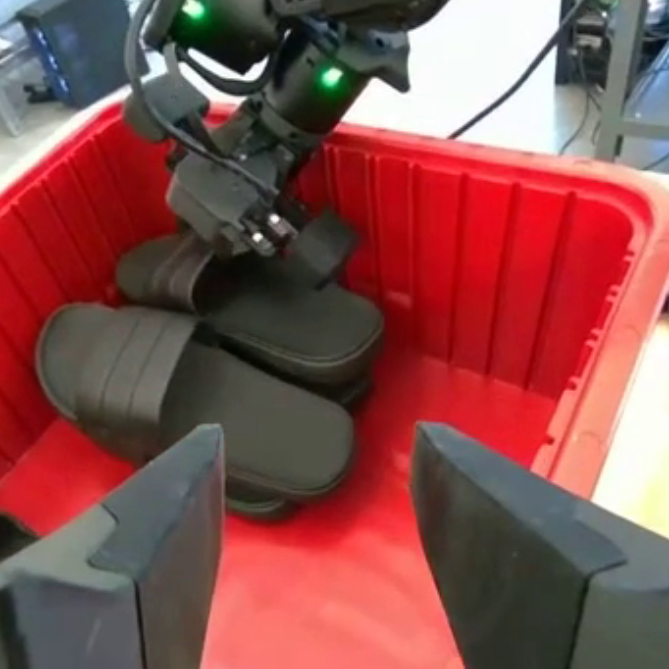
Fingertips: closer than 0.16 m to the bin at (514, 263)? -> No.
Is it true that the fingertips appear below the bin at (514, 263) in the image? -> Yes.
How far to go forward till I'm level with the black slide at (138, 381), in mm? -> About 307 mm.
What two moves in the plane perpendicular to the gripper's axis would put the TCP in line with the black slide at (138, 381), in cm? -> 9.8 cm left and 12.0 cm down.
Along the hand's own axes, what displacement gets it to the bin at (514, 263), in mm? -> 156 mm right, 40 mm down and 318 mm forward.
